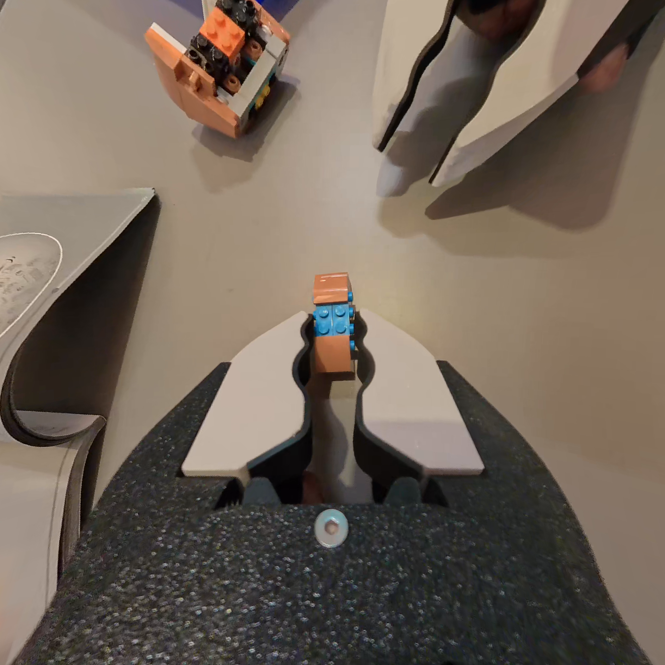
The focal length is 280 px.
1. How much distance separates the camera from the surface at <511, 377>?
Approximately 13.0cm.
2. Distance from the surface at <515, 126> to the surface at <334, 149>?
Approximately 9.6cm.
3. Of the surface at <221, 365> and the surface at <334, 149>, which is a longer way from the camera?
the surface at <334, 149>
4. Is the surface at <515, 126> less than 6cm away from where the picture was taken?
No
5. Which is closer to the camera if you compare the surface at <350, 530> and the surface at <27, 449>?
The surface at <350, 530>.
